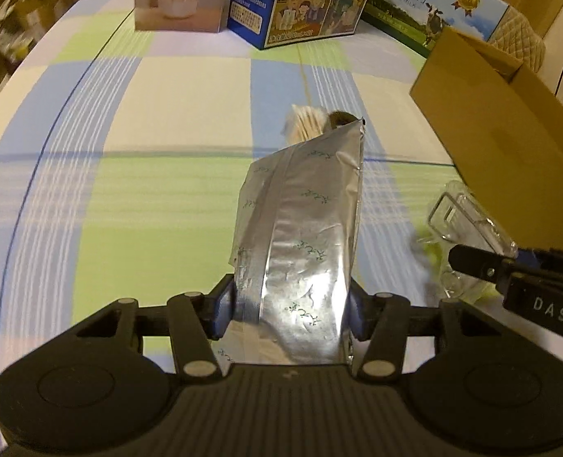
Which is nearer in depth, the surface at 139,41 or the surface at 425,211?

surface at 425,211

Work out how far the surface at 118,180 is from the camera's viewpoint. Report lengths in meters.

0.239

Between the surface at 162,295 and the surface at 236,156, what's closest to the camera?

surface at 162,295

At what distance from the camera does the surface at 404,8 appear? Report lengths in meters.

0.461

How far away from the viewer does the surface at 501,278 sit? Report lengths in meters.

0.147

